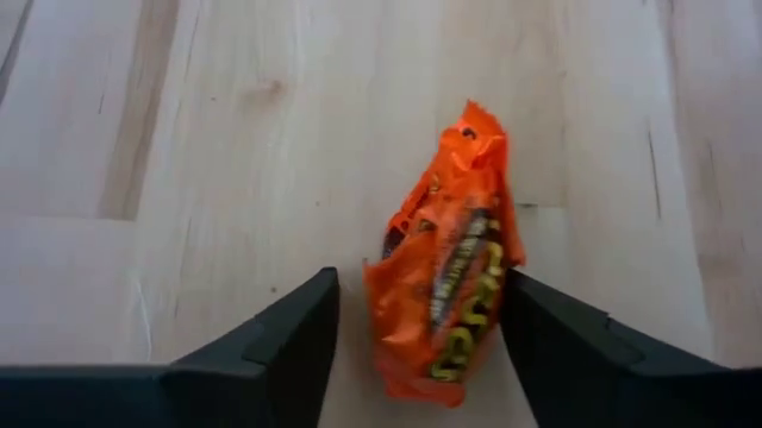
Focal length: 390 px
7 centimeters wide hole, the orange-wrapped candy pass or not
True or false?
true
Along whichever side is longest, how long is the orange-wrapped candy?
Around 7.1 centimeters, longest side.
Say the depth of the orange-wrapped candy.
8.6 centimeters or so.
